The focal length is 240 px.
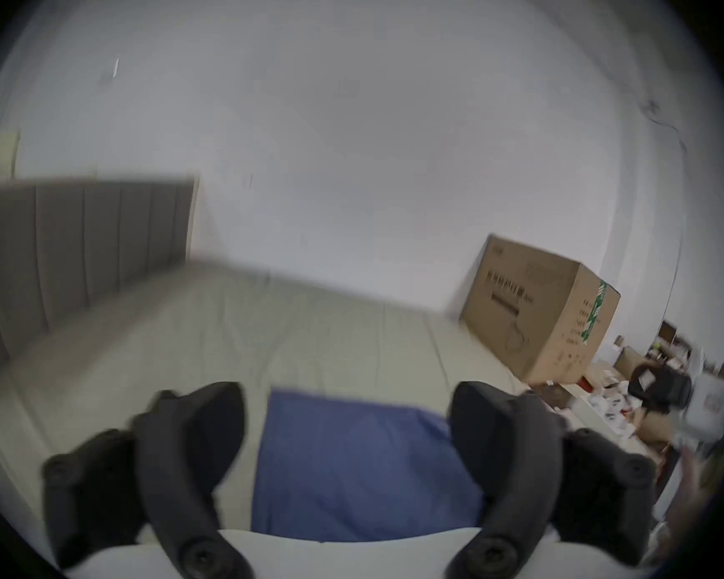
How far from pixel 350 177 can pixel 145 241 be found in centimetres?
89.3

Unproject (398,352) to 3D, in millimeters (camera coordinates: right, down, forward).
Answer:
(118, 204, 751)

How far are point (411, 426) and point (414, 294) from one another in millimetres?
842

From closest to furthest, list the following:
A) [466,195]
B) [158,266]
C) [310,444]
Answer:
1. [310,444]
2. [158,266]
3. [466,195]

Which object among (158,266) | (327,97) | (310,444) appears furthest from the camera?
(327,97)

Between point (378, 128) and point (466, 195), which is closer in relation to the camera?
point (378, 128)

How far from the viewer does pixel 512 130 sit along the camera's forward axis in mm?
969

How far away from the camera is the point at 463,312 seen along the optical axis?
1.29 metres

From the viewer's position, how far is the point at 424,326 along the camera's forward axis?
1023 mm

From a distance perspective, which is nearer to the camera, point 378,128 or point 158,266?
point 158,266

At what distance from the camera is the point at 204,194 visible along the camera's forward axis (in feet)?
3.02

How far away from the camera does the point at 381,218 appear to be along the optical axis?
1082mm

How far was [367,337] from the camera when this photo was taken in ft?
2.60

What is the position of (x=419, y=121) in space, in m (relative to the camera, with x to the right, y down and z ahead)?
(0.288, -0.801, 0.932)

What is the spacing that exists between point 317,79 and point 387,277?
104.9 cm

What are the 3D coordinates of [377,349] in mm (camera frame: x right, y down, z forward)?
(50, 190, 734)

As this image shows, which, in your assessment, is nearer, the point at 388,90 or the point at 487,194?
the point at 388,90

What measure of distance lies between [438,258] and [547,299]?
0.58m

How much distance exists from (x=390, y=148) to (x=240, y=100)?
767mm

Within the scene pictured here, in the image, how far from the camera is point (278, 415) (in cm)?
38.6

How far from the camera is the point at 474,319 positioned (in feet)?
3.85

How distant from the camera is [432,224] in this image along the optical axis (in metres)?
1.12

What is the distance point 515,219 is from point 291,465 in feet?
4.86
